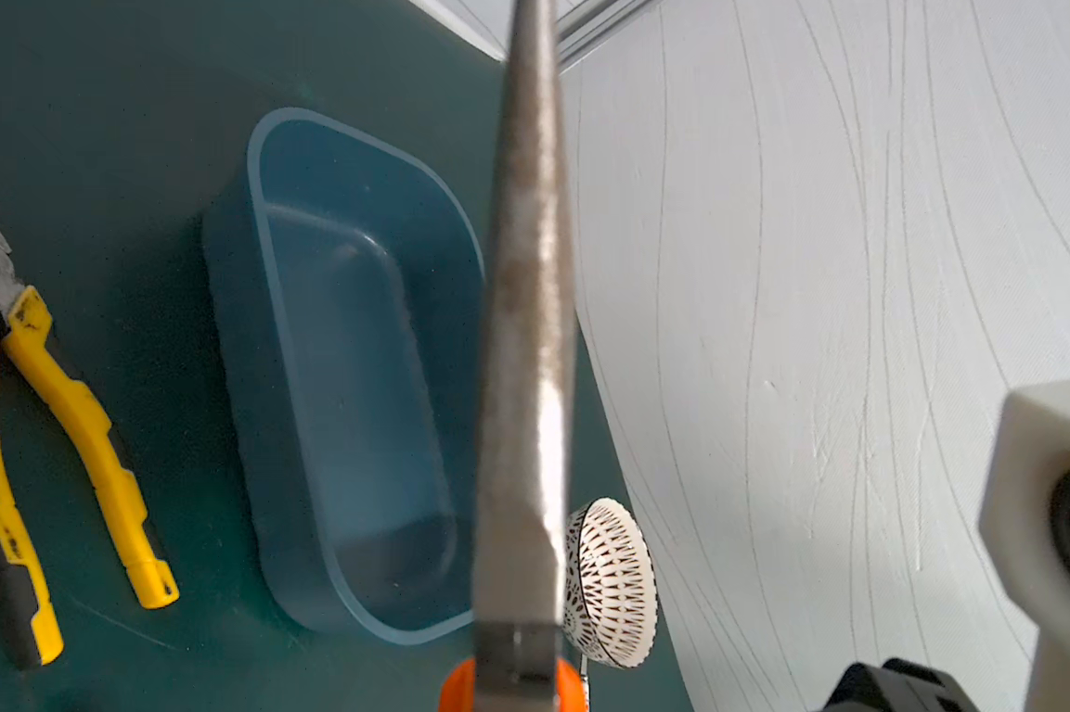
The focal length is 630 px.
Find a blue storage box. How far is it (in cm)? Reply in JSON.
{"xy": [345, 265], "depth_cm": 38.1}
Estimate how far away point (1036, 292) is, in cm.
48.7
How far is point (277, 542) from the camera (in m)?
0.273
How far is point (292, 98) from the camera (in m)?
0.391
